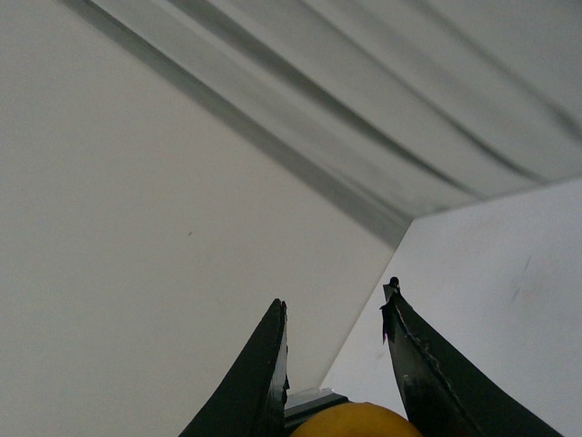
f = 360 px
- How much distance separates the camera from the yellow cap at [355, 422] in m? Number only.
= 0.068
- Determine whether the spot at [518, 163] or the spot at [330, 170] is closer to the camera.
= spot at [518, 163]
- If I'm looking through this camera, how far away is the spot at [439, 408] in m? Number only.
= 0.070
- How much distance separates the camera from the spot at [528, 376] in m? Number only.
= 0.387
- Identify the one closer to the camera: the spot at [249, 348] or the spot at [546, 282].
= spot at [249, 348]
